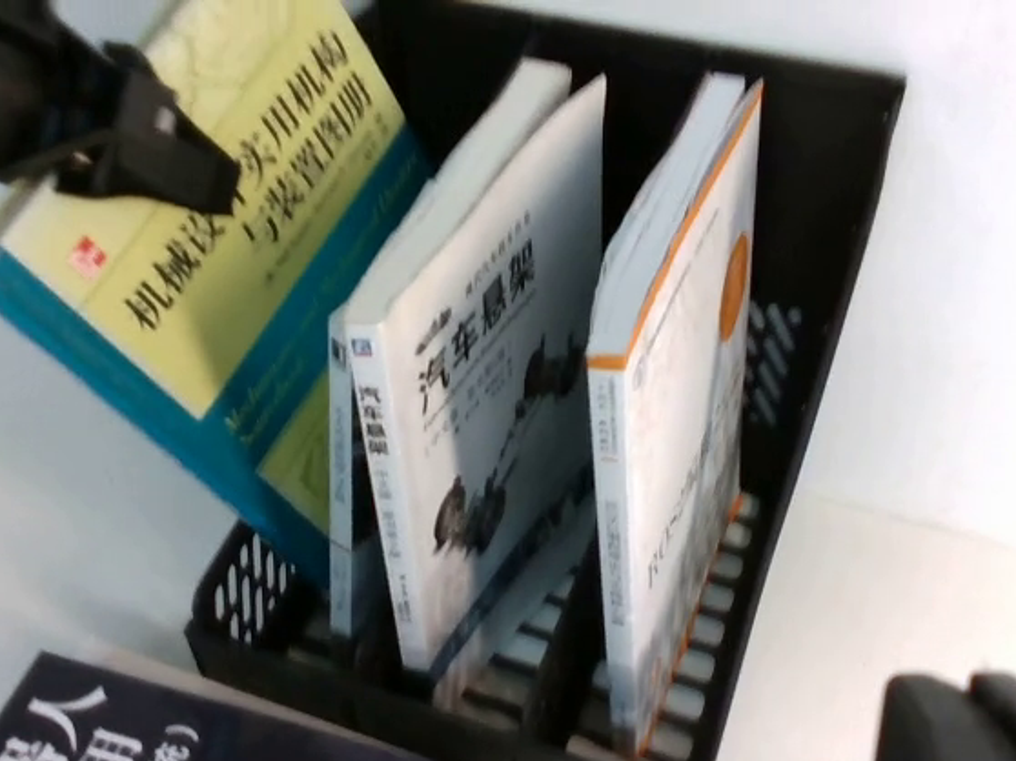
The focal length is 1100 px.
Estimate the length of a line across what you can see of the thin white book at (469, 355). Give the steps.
Physical span: about 25.7 cm
Endpoints: (454, 666), (481, 120)
Apparent span = sqrt((481 - 454)^2 + (666 - 120)^2) = 547 px
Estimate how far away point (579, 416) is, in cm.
59.4
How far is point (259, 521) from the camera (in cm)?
50.0
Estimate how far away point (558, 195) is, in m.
0.477
